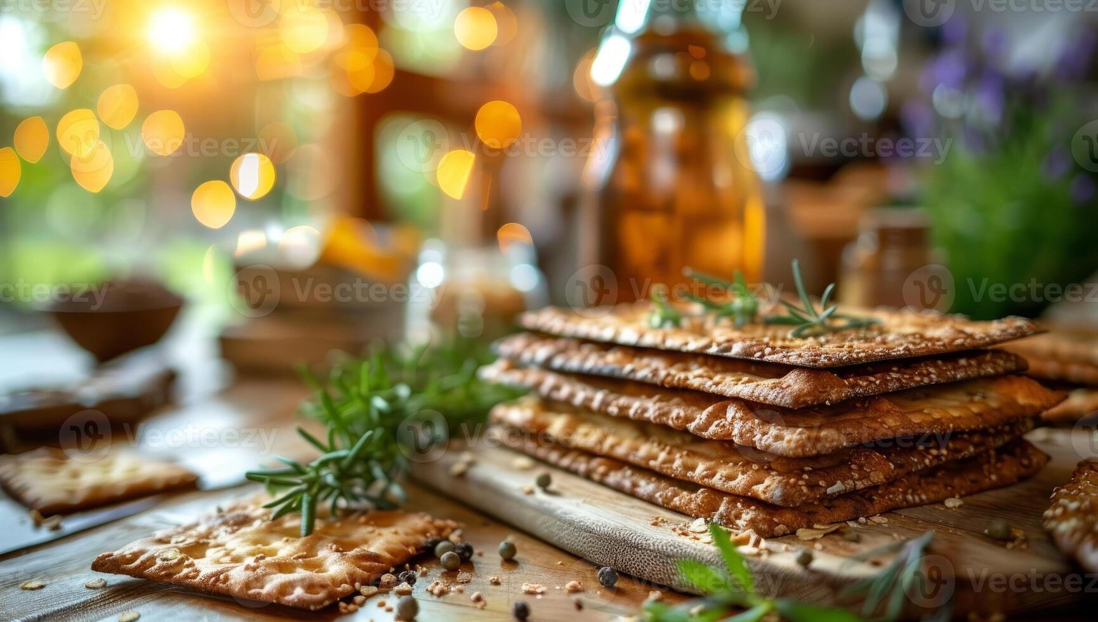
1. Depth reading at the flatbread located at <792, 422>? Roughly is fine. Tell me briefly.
The depth of the flatbread located at <792, 422> is 195 millimetres.
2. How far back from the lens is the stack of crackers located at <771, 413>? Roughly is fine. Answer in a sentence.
From the viewpoint of this photo, the stack of crackers located at <771, 413> is 198 millimetres away.
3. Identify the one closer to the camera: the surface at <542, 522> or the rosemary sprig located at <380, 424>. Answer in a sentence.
The nearer to the camera, of the surface at <542, 522> and the rosemary sprig located at <380, 424>, is the surface at <542, 522>.
